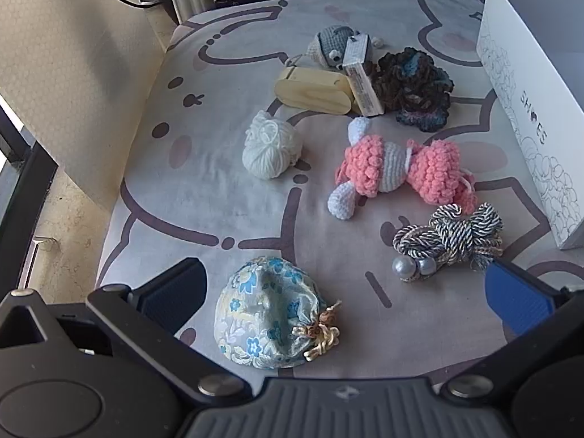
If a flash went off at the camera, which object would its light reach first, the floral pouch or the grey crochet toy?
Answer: the floral pouch
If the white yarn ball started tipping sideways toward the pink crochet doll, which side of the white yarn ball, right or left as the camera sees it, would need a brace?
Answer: right
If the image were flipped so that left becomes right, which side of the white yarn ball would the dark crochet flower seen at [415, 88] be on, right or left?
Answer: left
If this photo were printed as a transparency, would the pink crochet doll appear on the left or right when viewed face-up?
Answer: right
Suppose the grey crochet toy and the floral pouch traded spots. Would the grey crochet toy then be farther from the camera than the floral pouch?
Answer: no
